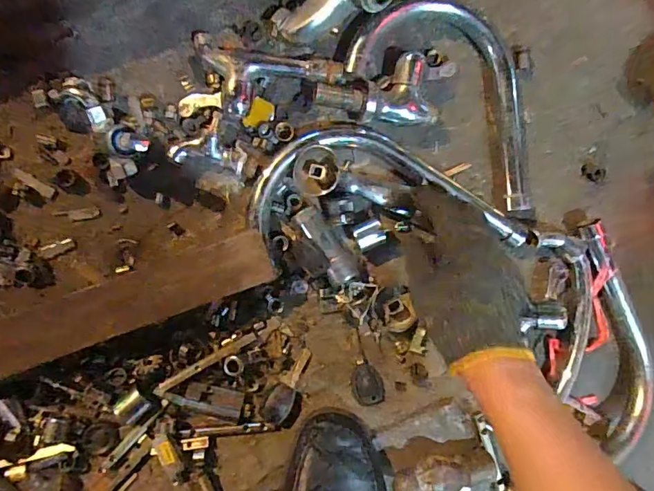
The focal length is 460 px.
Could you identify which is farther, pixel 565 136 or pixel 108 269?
pixel 565 136

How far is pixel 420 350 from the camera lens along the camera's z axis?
478 mm

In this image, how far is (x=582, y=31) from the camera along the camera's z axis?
0.497 meters

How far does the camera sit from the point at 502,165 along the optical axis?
496 millimetres

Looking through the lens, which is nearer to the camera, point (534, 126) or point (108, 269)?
point (108, 269)

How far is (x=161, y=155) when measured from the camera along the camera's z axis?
44.9 centimetres

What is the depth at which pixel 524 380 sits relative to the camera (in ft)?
1.094

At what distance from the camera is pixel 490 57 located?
0.470 m

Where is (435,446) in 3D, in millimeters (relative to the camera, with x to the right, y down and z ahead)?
(108, 199, 459)

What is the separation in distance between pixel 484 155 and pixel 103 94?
38.4 centimetres

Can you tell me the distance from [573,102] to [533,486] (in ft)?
1.299

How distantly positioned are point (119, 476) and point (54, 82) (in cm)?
36.8

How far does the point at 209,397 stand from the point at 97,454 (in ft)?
0.382

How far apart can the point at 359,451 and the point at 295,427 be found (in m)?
0.069

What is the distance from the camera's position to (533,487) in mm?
296

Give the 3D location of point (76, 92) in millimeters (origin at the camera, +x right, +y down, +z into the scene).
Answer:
(-219, -134, 406)

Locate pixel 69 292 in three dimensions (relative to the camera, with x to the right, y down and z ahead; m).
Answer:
(-0.239, 0.044, 0.430)

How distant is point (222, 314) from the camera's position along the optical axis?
1.513 ft

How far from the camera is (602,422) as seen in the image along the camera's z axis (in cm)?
49.5

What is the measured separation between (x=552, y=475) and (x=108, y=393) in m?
0.376
